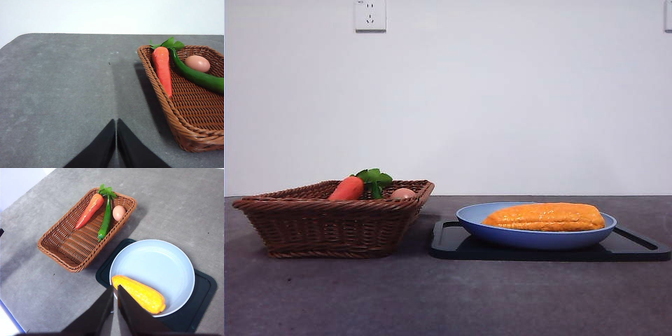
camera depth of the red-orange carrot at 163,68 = 35.7 centimetres
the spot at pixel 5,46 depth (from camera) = 57.2 centimetres
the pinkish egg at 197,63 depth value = 39.2 centimetres
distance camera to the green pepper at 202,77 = 35.2 centimetres
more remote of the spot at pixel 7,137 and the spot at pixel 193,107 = The spot at pixel 193,107
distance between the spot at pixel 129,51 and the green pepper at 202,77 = 26.9 centimetres
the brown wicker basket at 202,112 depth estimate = 29.4 centimetres
